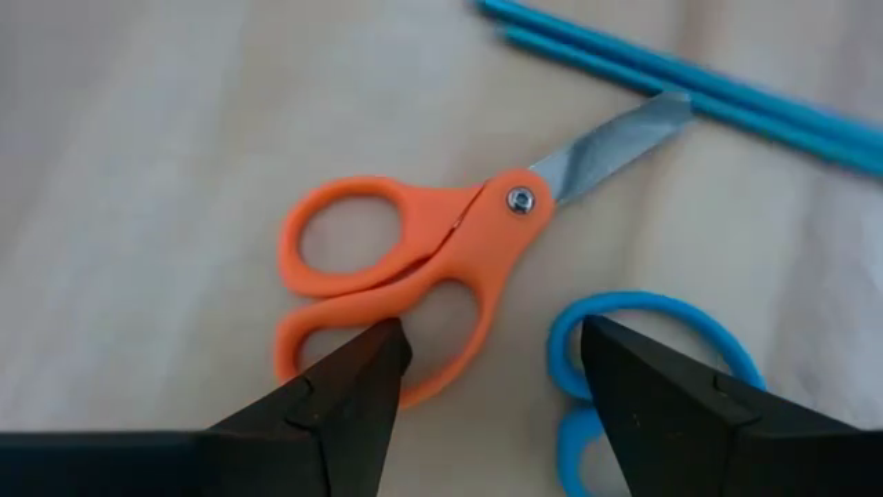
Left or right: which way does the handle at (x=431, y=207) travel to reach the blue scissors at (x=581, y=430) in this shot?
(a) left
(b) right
(b) right
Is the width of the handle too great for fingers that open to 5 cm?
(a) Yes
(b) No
(b) No
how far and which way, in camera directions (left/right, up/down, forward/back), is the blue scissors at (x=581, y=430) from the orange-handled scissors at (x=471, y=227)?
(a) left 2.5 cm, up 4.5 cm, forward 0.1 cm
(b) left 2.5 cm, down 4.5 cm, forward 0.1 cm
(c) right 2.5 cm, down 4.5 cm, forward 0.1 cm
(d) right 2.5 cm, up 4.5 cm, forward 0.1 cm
(c) right 2.5 cm, down 4.5 cm, forward 0.1 cm
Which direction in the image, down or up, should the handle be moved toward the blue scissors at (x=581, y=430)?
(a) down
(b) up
(a) down
